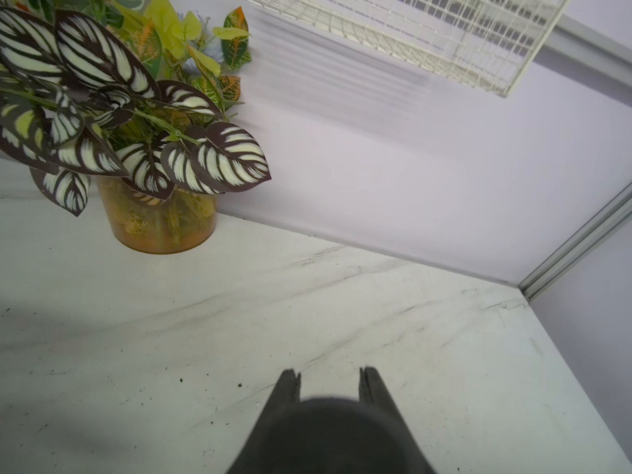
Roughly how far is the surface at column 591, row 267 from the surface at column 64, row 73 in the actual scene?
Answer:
82.4 cm
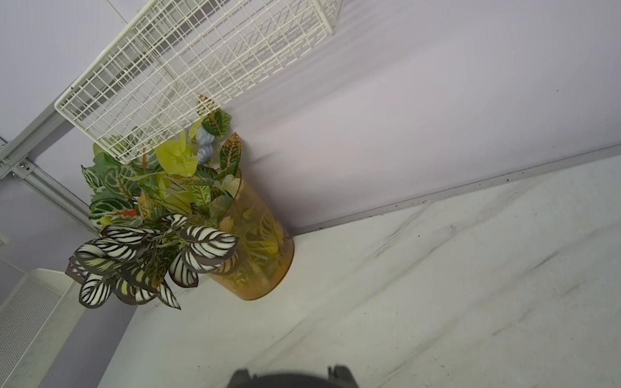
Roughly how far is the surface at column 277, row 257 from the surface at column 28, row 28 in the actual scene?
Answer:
48.9 cm
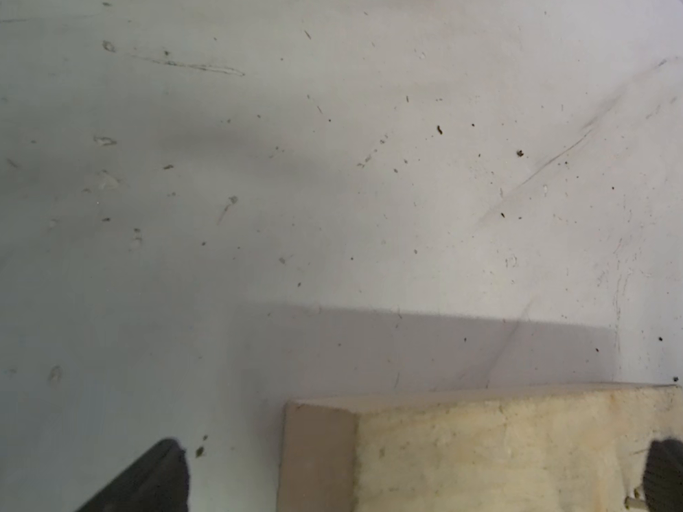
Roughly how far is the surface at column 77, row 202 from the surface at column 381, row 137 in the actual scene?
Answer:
10.6 cm
